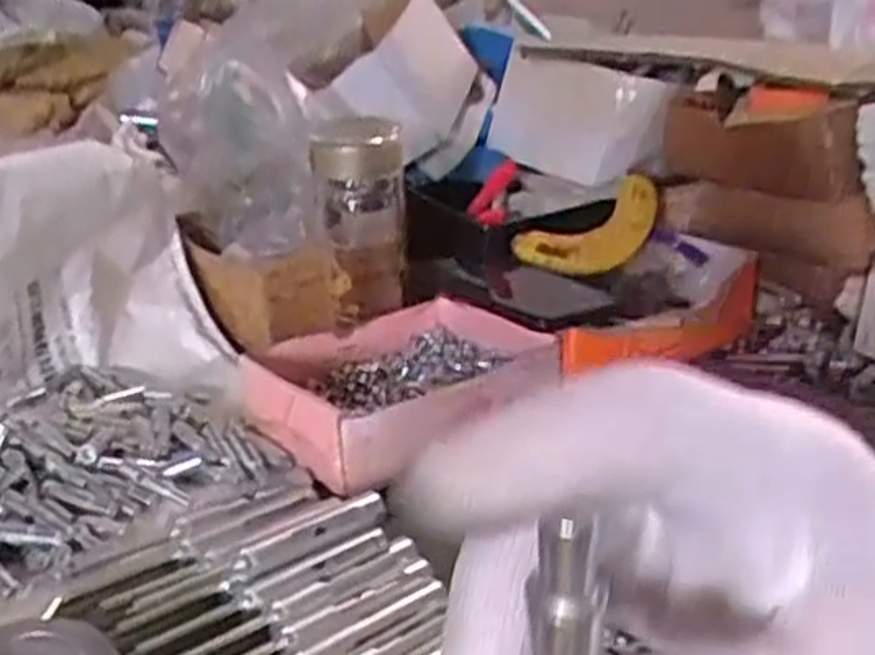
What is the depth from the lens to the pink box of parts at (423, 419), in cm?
64.3
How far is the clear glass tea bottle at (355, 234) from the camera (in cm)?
71.4
